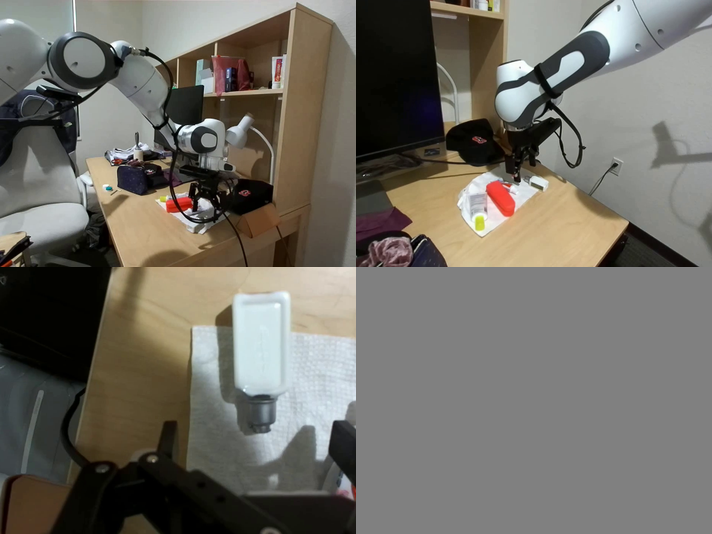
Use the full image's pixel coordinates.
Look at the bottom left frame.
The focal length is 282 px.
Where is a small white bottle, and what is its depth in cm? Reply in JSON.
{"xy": [261, 344], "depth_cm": 15.5}
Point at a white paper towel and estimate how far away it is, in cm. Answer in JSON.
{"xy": [340, 365], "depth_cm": 17.4}
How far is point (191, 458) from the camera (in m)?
0.189
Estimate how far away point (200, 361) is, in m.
0.179
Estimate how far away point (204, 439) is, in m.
0.187
